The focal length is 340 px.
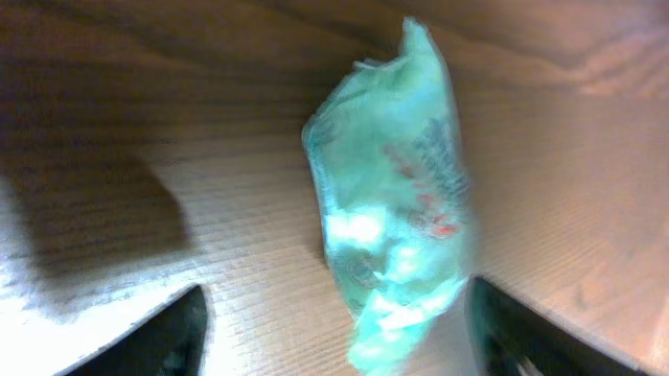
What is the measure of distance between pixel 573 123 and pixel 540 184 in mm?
51

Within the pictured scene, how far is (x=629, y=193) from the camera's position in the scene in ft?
1.110

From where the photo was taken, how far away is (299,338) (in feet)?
0.474

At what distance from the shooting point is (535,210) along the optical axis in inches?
9.26

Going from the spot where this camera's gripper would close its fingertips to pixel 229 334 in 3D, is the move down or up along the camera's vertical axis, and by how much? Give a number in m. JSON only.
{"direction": "down", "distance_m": 0.020}

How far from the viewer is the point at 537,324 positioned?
6.5 centimetres

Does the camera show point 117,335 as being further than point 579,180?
No

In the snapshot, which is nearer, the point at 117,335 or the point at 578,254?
the point at 117,335

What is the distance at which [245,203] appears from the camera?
0.116m

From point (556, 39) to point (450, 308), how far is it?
0.567 ft

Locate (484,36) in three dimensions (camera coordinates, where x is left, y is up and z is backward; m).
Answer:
(-0.074, 0.073, -0.164)

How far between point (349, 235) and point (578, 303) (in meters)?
0.334

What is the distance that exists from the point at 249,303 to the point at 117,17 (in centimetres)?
9.9

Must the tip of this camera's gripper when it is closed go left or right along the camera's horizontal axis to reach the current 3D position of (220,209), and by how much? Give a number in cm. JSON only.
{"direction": "left", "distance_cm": 3.7}

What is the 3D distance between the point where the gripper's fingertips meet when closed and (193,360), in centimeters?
3.7

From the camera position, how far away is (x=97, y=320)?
0.327ft

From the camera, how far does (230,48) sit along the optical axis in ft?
0.335

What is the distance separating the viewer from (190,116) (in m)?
0.100

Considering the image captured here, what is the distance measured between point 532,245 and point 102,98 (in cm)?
26.8

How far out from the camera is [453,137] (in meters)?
0.168

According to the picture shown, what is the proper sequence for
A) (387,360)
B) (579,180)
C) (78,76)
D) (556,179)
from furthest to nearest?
(579,180) > (556,179) > (387,360) > (78,76)

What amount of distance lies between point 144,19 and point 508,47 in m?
0.169

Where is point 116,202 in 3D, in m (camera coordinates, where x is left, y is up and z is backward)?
(0.061, -0.004, -0.095)

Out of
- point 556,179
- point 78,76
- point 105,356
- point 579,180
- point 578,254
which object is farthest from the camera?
point 578,254

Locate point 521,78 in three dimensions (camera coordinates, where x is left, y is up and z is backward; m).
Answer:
(-0.106, 0.060, -0.189)

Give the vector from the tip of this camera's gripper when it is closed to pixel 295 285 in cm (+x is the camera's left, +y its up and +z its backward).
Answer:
(1.4, -0.5, -4.2)

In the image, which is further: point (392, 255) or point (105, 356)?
point (392, 255)
